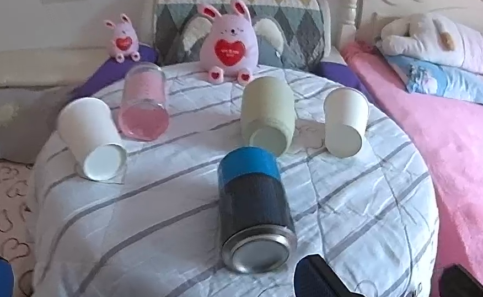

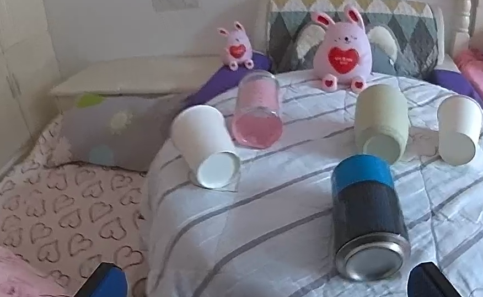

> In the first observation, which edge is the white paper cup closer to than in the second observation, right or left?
left
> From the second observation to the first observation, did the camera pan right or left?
right
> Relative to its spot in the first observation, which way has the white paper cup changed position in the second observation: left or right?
right
